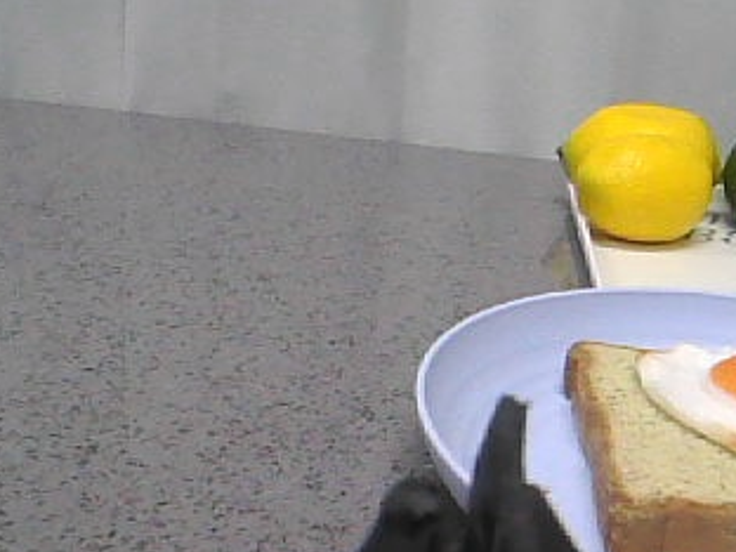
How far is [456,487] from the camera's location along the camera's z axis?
0.933 ft

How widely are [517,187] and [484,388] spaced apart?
1.125 ft

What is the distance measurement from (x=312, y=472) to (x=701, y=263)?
30.3 centimetres

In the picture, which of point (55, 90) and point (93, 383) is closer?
point (93, 383)

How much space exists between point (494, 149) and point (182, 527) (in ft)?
1.705

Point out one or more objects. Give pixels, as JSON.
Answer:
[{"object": "pale blue plate", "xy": [543, 421]}]

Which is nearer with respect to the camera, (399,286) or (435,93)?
(399,286)

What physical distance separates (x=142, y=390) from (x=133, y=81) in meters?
0.441

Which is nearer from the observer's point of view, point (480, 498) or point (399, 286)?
point (480, 498)

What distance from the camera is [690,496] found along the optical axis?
0.957ft

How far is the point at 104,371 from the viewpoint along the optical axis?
1.306 feet

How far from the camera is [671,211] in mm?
572

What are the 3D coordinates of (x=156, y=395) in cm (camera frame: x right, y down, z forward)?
(-6.8, 3.9, 38.5)

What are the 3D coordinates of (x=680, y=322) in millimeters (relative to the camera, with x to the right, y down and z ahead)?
(117, 17, 424)

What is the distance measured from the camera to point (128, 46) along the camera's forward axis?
77.8 cm

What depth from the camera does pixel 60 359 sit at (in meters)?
0.406

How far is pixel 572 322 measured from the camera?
0.411m

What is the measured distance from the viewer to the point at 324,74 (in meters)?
0.776
